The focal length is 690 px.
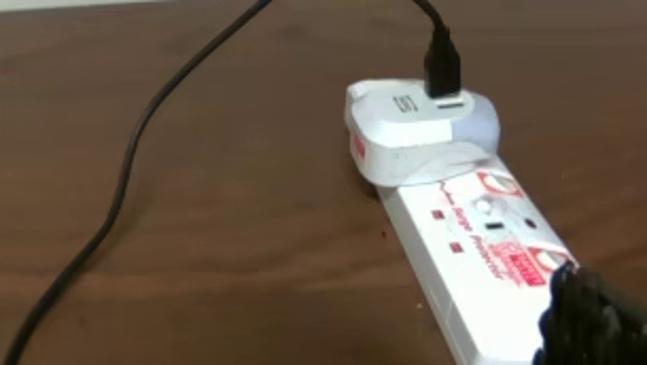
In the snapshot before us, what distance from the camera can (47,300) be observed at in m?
0.309

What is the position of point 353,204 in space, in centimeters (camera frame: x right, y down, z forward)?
(1.4, 1.1, 38.4)

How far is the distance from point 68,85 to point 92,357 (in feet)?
0.789

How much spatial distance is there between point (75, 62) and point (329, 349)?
1.009ft

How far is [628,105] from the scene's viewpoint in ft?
1.580

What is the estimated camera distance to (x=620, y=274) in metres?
0.357

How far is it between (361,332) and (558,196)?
0.489 ft

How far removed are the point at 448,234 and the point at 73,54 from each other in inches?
12.76

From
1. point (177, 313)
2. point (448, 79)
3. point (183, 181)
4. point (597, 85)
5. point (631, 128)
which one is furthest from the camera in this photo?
point (597, 85)

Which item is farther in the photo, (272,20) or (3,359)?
(272,20)

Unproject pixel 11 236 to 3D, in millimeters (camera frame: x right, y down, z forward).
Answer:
(-163, 30, 342)

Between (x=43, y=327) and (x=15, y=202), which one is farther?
(x=15, y=202)

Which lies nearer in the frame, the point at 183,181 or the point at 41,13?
the point at 183,181

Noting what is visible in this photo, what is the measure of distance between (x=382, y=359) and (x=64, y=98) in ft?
0.922

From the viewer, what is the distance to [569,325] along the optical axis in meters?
0.101

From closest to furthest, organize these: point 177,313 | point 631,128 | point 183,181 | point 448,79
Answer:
point 177,313, point 448,79, point 183,181, point 631,128

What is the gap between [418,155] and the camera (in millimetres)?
346

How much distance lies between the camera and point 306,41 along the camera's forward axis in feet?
1.759

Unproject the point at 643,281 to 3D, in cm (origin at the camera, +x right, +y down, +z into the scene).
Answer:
(14.2, 4.3, 35.5)

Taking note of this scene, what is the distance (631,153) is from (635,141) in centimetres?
1.7

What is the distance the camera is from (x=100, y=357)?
291 mm

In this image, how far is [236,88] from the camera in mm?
474

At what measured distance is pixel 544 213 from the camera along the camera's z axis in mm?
389
